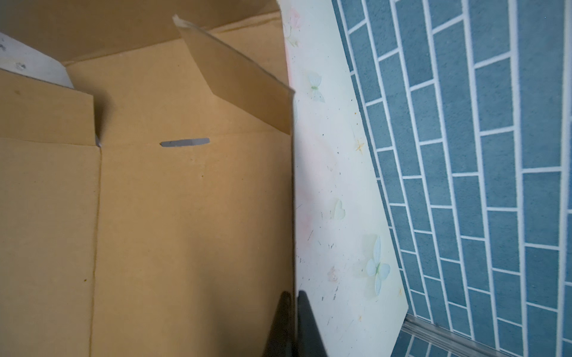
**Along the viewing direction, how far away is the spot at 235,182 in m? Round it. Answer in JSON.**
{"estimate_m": 0.13}

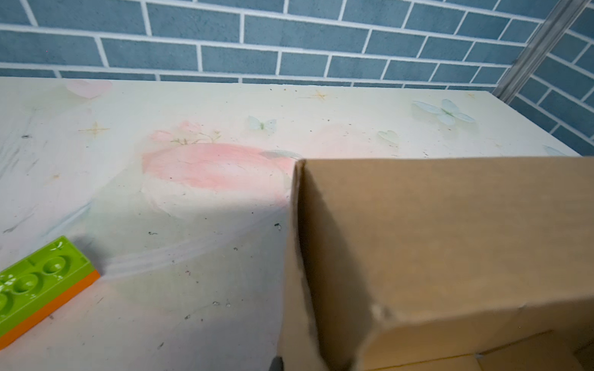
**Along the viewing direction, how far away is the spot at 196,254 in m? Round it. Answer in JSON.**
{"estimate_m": 0.21}

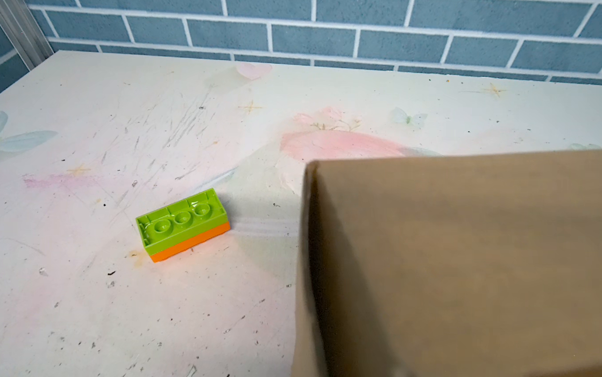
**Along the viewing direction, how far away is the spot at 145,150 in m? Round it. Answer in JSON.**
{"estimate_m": 0.34}

